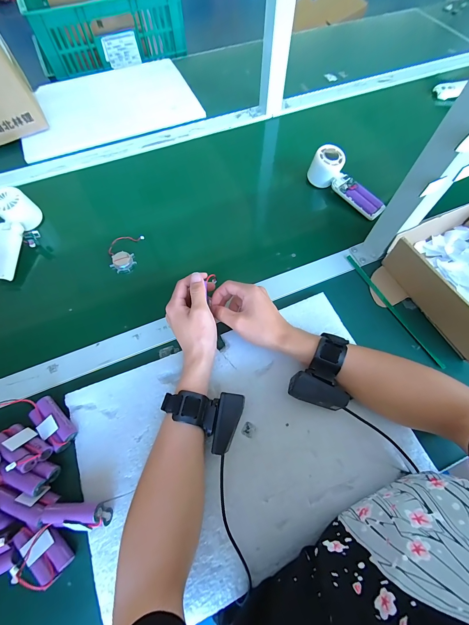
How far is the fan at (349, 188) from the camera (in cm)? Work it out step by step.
Edge pixels: (311, 161), (385, 207)
Actual size ≈ 16.7 cm
Size in pixels = √((385 - 311)² + (207 - 161)²) = 87 px
Focal length ≈ 280 px
Depth = focal length × actual size / size in pixels = 280 × 16.7 / 87 = 53.7 cm
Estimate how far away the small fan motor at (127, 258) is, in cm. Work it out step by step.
Edge pixels: (126, 236), (126, 273)
Actual size ≈ 6.6 cm
Size in pixels = 273 - 236 = 37 px
Depth = focal length × actual size / size in pixels = 280 × 6.6 / 37 = 49.9 cm
